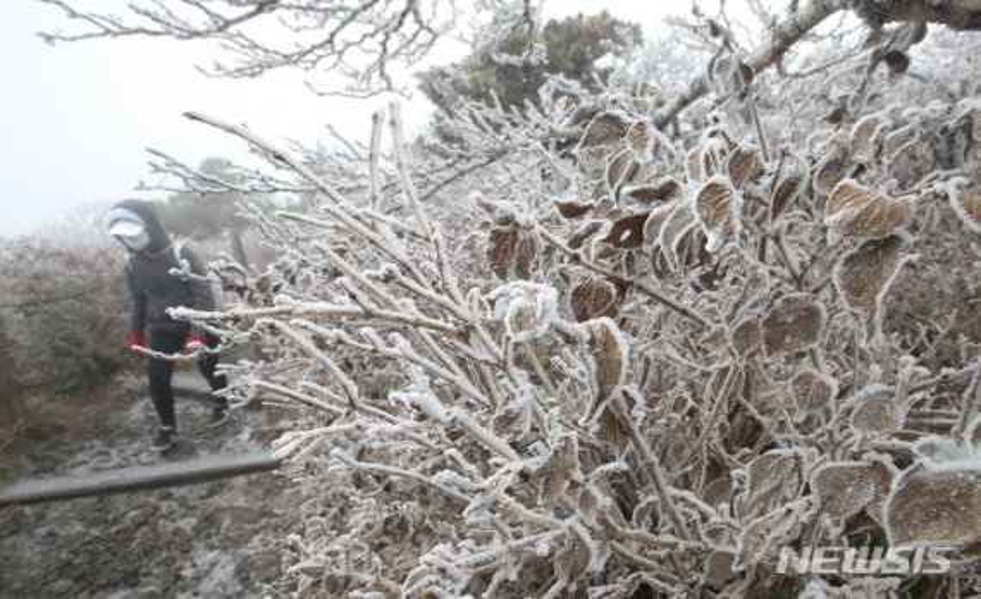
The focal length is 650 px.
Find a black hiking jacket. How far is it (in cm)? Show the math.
Pixel: (160, 279)
Edge pixels: (141, 200), (176, 334)
Span in the image = sqrt((176 - 141)^2 + (334 - 200)^2) = 138 px
Physical span ≈ 90.2 cm
Depth = focal length * physical span / span in the image = 650 * 90.2 / 138 = 424.9 cm
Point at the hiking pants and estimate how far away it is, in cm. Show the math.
Pixel: (167, 374)
Edge pixels: (160, 426), (185, 336)
Span in the image = sqrt((185 - 160)^2 + (426 - 336)^2) = 93 px
Physical span ≈ 61.9 cm
Depth = focal length * physical span / span in the image = 650 * 61.9 / 93 = 432.6 cm
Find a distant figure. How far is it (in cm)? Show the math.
Pixel: (155, 307)
Edge pixels: (138, 200), (172, 444)
Span in the image = sqrt((172 - 138)^2 + (444 - 200)^2) = 246 px
Physical span ≈ 160.7 cm
Depth = focal length * physical span / span in the image = 650 * 160.7 / 246 = 424.6 cm
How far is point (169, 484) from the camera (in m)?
4.044
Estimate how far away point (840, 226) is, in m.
1.092
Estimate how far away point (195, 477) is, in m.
4.020
